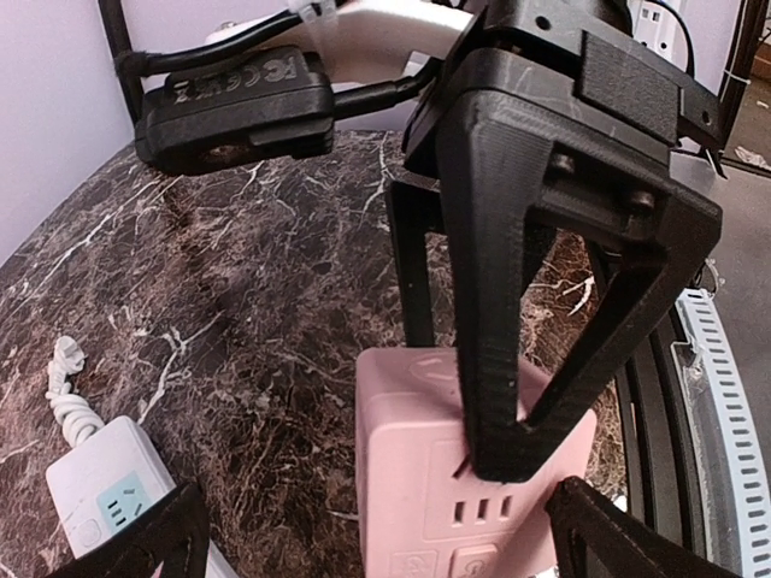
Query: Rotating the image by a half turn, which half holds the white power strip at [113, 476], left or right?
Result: Right.
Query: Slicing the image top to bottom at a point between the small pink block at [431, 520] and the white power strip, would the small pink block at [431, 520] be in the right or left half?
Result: Right.
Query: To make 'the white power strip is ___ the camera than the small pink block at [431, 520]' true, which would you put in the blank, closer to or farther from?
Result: Farther from.
